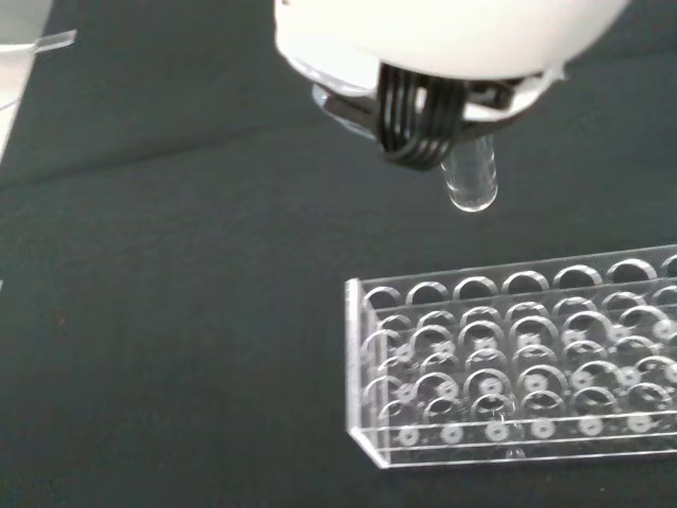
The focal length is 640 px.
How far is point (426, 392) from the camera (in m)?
0.373
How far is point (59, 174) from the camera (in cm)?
54.8
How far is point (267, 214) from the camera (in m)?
0.471
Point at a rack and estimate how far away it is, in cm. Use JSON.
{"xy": [519, 365], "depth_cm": 36.8}
